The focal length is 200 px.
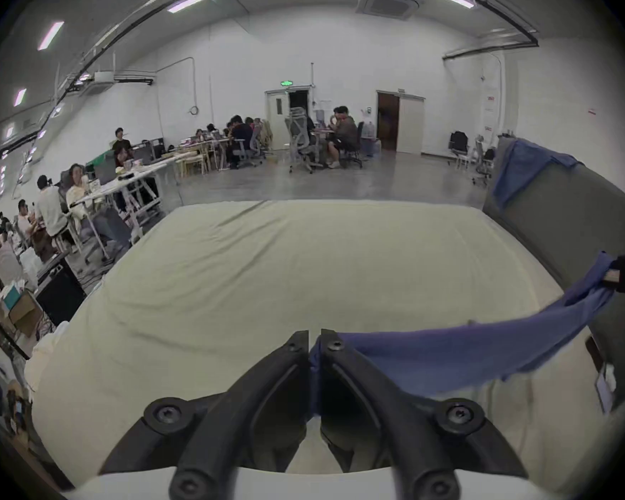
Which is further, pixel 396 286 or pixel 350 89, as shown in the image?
pixel 350 89

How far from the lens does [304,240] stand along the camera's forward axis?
758mm

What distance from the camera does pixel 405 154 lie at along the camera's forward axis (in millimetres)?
5768

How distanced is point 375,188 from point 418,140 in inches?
190.19

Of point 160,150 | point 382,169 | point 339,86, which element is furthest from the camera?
point 160,150

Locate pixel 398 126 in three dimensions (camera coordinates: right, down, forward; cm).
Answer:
(288.8, -411.4, 560.7)

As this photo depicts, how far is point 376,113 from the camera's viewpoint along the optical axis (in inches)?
210.42

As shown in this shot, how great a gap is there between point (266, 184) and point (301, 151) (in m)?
0.90

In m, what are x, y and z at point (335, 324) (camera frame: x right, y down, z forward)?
(0.055, 0.176, 0.460)

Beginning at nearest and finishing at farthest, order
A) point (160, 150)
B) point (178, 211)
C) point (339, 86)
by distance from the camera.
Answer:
1. point (178, 211)
2. point (339, 86)
3. point (160, 150)

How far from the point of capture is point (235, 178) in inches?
140.18

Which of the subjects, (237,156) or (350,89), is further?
(350,89)

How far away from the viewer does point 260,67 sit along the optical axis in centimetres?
457.5

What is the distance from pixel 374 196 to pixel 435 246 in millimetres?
2022

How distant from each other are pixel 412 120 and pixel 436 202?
16.056 ft

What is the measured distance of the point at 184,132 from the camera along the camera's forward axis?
5.73 meters

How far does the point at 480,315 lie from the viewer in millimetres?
424

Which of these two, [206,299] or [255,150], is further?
[255,150]

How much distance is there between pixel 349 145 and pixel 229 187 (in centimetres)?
237.9

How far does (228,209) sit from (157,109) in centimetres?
858.9

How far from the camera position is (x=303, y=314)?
0.49 meters

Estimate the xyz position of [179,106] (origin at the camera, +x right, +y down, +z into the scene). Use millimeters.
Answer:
(-4885, -5211, 5106)

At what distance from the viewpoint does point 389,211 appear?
968 millimetres
